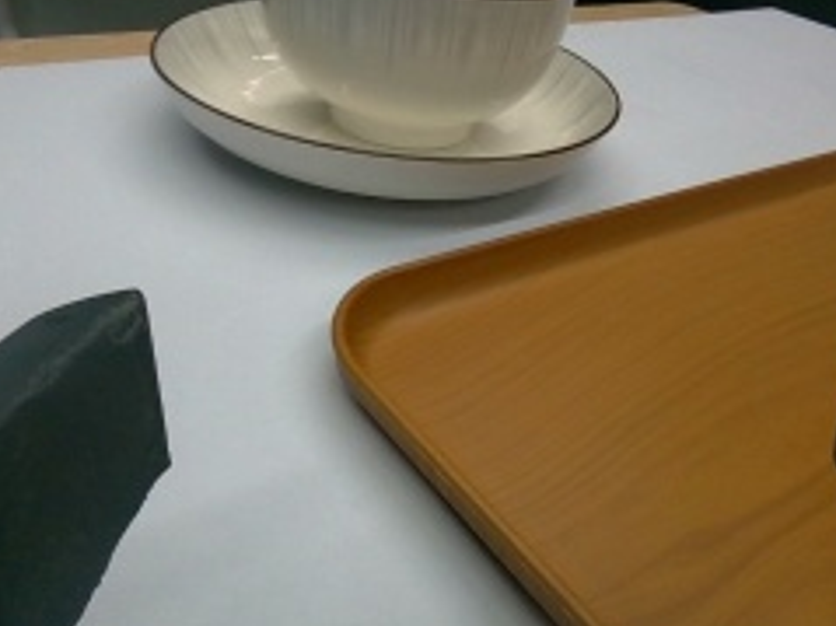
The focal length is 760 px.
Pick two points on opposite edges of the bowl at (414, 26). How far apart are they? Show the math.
Actual size ≈ 9.8 cm
Edge pixels: (278, 47), (557, 47)
Size in the image = 557 - 278 = 279 px
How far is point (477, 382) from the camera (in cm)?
19.5
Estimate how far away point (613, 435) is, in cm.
18.7
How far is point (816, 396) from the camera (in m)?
0.210
